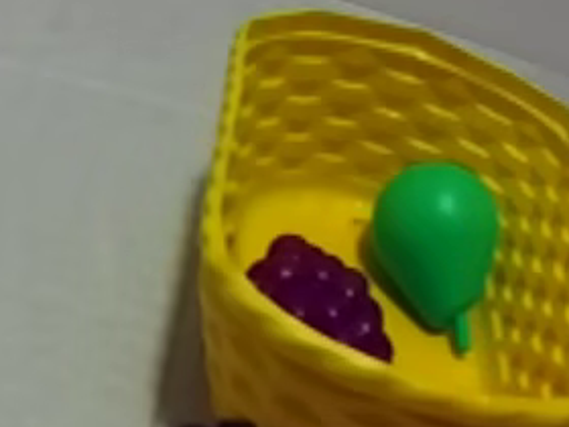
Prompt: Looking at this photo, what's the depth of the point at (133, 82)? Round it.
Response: 47 cm

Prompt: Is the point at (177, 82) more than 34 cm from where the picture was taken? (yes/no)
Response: Yes

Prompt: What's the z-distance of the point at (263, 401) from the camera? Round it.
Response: 25 cm

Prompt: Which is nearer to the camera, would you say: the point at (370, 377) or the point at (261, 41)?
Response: The point at (370, 377)

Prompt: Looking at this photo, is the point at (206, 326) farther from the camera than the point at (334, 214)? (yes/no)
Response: No

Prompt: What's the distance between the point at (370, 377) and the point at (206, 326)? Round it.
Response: 7 cm

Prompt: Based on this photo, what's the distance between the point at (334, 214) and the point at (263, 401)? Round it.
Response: 19 cm

